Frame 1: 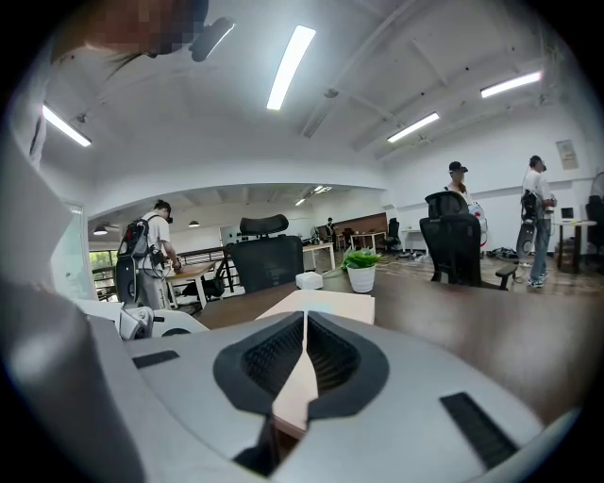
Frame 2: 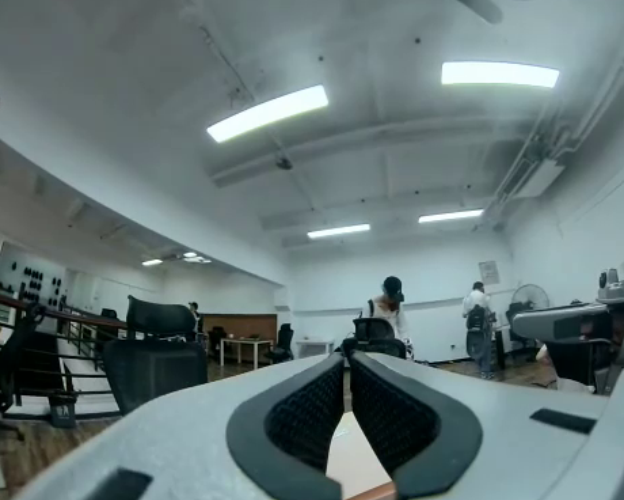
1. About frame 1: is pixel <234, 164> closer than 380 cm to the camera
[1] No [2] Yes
2
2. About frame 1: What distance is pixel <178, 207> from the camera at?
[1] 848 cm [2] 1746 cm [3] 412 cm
3
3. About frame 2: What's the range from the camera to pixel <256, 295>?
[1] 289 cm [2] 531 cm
2
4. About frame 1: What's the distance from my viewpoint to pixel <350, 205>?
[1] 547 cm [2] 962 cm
1
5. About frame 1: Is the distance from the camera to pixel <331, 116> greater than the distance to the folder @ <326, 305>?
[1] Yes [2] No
1
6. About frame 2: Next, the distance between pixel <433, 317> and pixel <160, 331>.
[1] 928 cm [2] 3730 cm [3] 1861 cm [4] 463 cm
4
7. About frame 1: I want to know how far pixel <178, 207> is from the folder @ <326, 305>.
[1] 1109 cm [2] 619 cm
2
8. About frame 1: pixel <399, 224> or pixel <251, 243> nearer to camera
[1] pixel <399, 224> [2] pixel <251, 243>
2
